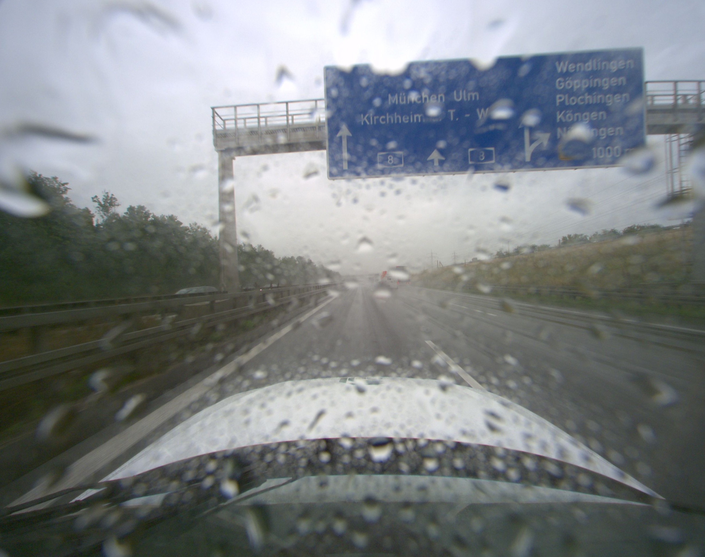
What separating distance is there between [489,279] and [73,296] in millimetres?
45894

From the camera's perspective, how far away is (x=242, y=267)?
217 ft

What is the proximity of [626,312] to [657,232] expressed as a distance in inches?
475

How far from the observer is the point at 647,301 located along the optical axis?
38.7ft

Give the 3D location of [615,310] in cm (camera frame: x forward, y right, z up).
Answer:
(1266, 1238, -160)

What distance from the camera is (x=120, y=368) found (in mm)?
4315

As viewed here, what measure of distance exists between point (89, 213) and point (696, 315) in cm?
5105

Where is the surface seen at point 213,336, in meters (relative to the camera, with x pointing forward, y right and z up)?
(6.71, -3.65, -1.49)

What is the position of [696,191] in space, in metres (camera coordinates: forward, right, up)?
(11.68, 15.02, 3.73)

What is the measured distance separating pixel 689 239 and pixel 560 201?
654 cm

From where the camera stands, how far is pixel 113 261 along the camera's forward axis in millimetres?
31739

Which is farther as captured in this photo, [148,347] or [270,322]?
[270,322]

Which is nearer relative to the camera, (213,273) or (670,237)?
(670,237)

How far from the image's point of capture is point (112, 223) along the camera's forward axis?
1329 inches

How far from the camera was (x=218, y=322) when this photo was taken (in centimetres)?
706

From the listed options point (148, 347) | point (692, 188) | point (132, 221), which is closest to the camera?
point (148, 347)

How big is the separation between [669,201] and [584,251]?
12.8 metres

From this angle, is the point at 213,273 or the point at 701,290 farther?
the point at 213,273

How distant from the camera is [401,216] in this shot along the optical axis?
11367 mm

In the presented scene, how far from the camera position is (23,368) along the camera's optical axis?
304 centimetres

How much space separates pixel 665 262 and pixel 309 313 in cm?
2074

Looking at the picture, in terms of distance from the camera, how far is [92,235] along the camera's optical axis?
28007 millimetres

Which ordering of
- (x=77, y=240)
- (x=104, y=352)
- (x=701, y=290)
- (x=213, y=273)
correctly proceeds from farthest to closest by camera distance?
(x=213, y=273) > (x=77, y=240) > (x=701, y=290) > (x=104, y=352)
